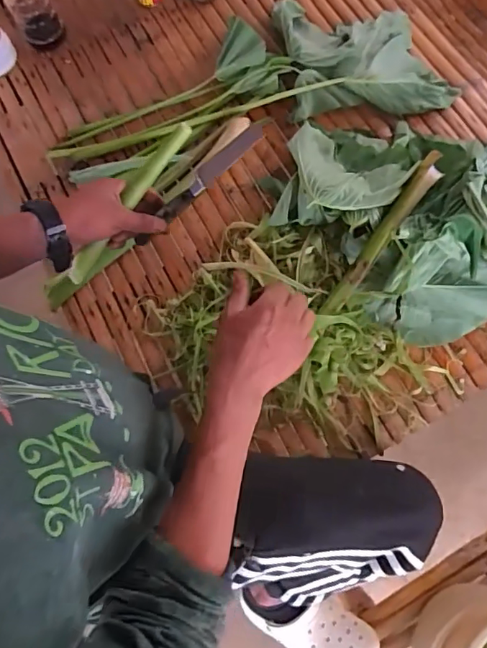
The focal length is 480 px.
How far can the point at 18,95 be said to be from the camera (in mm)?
924

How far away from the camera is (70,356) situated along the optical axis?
418mm

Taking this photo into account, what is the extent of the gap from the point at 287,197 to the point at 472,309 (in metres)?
0.349

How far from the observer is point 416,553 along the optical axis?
0.657 metres

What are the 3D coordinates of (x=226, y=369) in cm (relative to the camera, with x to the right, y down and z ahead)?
(-1.6, 4.5, 49.5)

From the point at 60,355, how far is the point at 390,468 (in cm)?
47.8

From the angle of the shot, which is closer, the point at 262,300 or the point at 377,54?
the point at 262,300

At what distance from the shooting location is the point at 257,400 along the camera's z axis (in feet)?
1.592

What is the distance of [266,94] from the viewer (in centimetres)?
86.7

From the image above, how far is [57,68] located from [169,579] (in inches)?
36.57

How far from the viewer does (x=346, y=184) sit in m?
0.767

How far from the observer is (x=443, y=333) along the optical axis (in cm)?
76.2

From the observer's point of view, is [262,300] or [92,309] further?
[92,309]

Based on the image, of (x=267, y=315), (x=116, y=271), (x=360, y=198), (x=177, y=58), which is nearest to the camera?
(x=267, y=315)

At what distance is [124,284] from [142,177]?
9.96 inches

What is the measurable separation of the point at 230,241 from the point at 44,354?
489 millimetres

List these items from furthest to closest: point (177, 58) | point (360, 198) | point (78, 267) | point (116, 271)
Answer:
point (177, 58) → point (116, 271) → point (360, 198) → point (78, 267)

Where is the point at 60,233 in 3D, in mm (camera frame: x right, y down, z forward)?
(-202, -102, 539)

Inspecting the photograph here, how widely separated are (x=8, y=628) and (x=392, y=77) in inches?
36.54

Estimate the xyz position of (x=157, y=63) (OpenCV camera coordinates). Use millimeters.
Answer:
(-169, -513, 921)

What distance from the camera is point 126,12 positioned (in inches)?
37.29

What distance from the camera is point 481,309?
75.2 cm

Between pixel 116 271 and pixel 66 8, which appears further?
pixel 66 8
